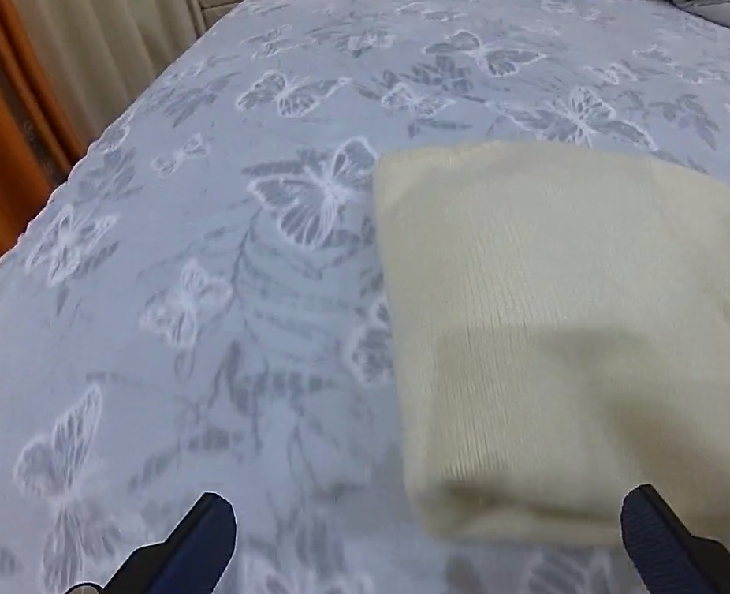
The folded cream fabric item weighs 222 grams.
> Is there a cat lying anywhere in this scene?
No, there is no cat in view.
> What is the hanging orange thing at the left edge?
It looks like a curtain.
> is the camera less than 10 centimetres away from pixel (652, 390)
no
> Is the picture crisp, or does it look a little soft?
It looks a little soft, with fine details slightly blurred.
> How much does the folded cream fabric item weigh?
It weighs 222 grams.
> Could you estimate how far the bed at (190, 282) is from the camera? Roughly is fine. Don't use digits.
thirty-five centimetres
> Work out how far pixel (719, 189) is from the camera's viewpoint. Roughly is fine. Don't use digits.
twenty-seven centimetres
